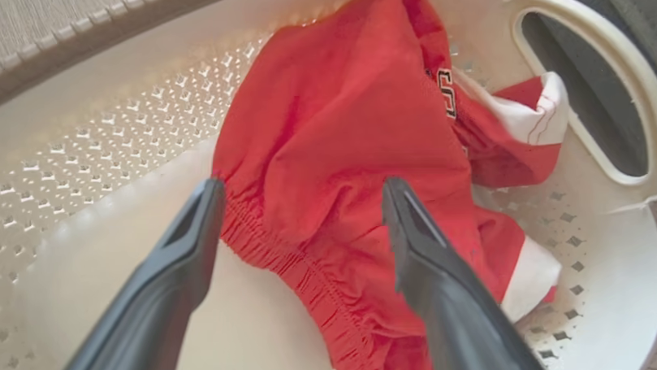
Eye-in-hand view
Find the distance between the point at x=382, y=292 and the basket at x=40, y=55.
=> I get 17.4cm.
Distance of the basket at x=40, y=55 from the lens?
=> 12.7cm.
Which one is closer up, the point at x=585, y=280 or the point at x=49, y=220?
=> Looks like the point at x=49, y=220.
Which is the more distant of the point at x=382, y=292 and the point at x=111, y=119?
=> That's the point at x=382, y=292.
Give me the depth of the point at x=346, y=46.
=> It's about 19.3cm away.
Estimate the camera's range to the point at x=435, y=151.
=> Somewhere near 19.8cm.
